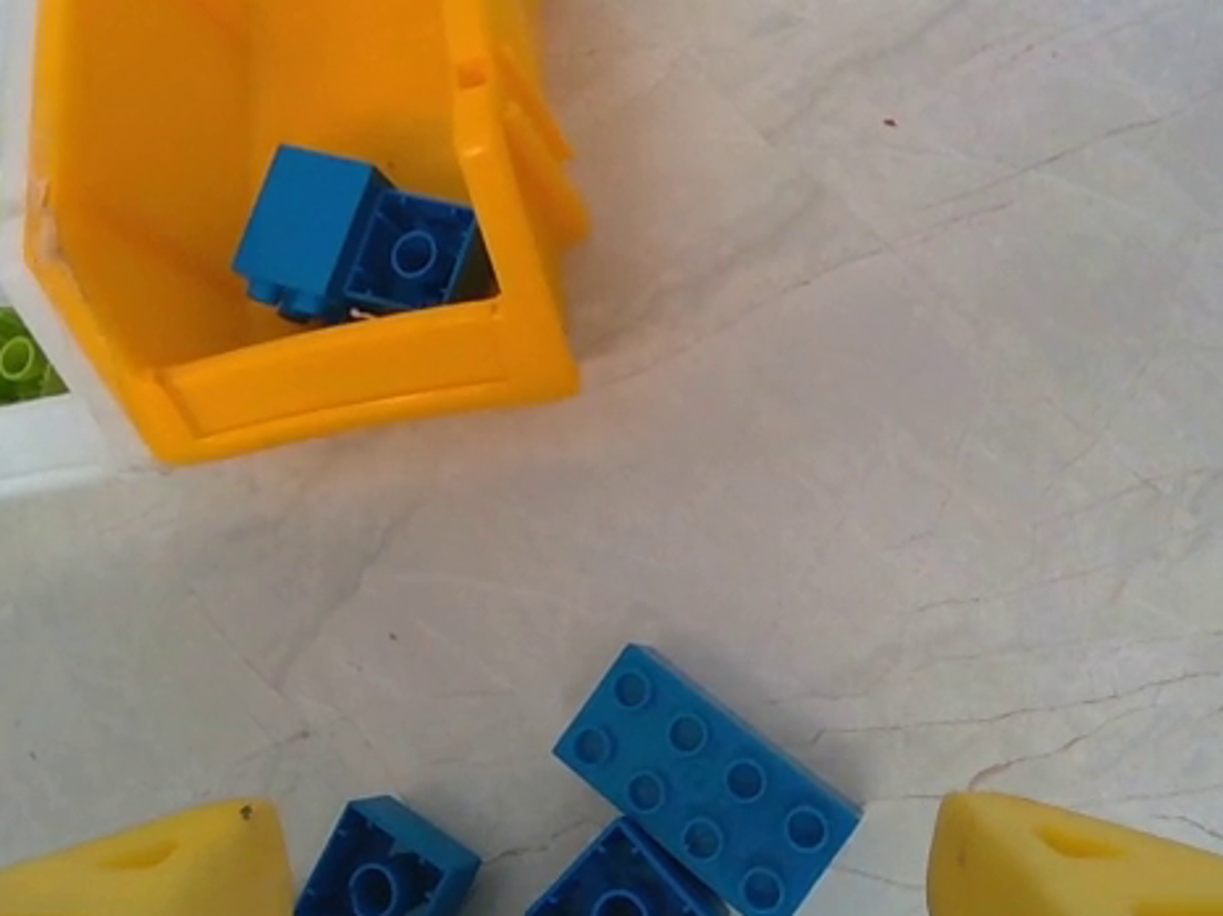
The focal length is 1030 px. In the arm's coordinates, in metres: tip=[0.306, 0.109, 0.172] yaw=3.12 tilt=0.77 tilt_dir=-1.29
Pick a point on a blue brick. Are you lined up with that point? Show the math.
Blue brick: pixel (733, 807)
Going straight down, the gripper lands at: (789, 790)
Error right in the image ≈ -0.013 m
Error up in the image ≈ -0.003 m
Image right, in the arm's axes = (cos(yaw), sin(yaw)) = (cos(3.12), sin(3.12)) = (-1.000, 0.022)
Image up, in the arm's axes = (-sin(yaw), cos(yaw)) = (-0.022, -1.000)
Move = error right × image right + error up × image up = -0.013 × (-1.000, 0.022) + (-0.003) × (-0.022, -1.000) = (0.013, 0.003) m
Goal = tip + move = (0.306, 0.109) + (0.013, 0.003) = (0.319, 0.112) m
Distance to move = √(0.013² + 0.003²) = 0.013 m
Lined up (within 0.02 m)? 0.013 < 0.02, so yes
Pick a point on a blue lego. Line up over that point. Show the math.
Blue lego: pixel (387, 885)
Going straight down, the gripper lands at: (789, 790)
Error right in the image ≈ -0.100 m
Error up in the image ≈ -0.023 m
Image right, in the arm's axes = (cos(yaw), sin(yaw)) = (cos(3.12), sin(3.12)) = (-1.000, 0.022)
Image up, in the arm's axes = (-sin(yaw), cos(yaw)) = (-0.022, -1.000)
Move = error right × image right + error up × image up = -0.100 × (-1.000, 0.022) + (-0.023) × (-0.022, -1.000) = (0.101, 0.021) m
Goal = tip + move = (0.306, 0.109) + (0.101, 0.021) = (0.407, 0.130) m
Distance to move = √(0.101² + 0.021²) = 0.103 m
Lined up before the move (within 0.02 m)? 0.103 ≥ 0.02, so no
